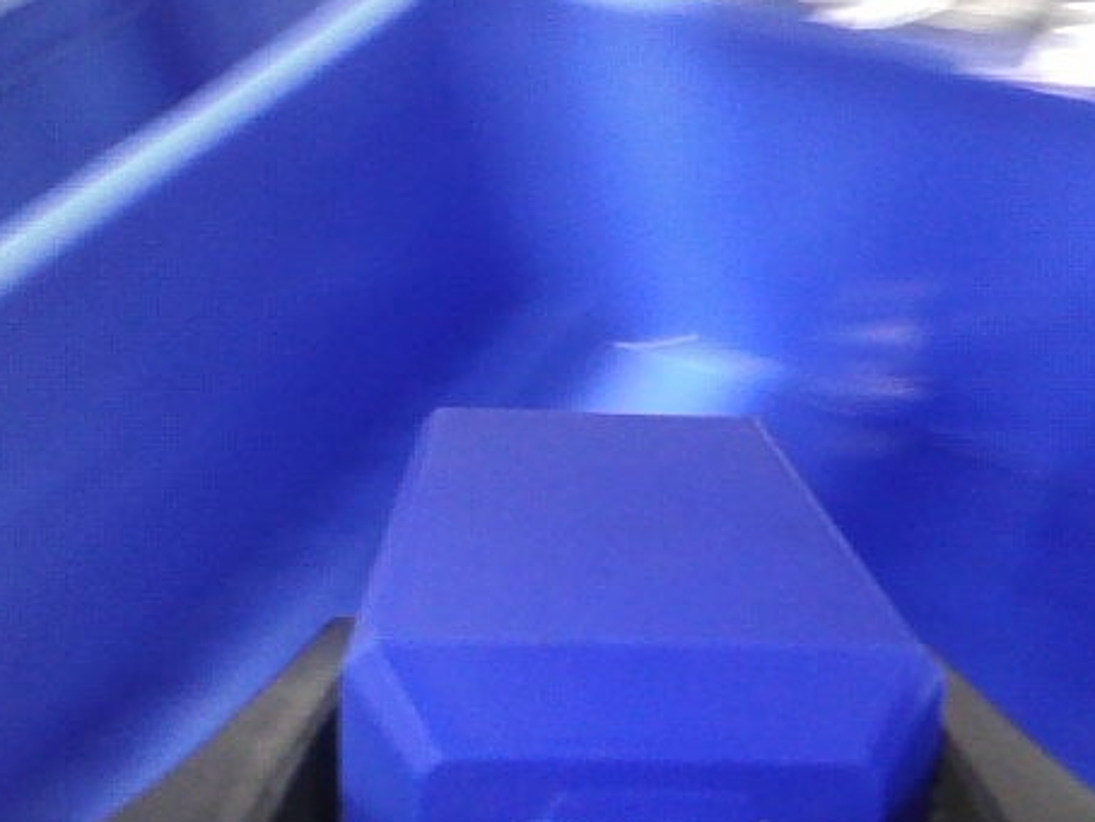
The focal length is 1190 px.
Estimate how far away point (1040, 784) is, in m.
0.089
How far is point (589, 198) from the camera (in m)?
0.510
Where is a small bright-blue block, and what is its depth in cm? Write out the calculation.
Location: (625, 599)
Endpoints: (341, 719), (939, 719)
Apparent size = 939 - 341 = 598 px
Actual size ≈ 4.7 cm
Distance from the camera = focal length · actual size / apparent size = 1190 · 4.7 / 598 = 9.4 cm
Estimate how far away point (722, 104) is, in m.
0.451
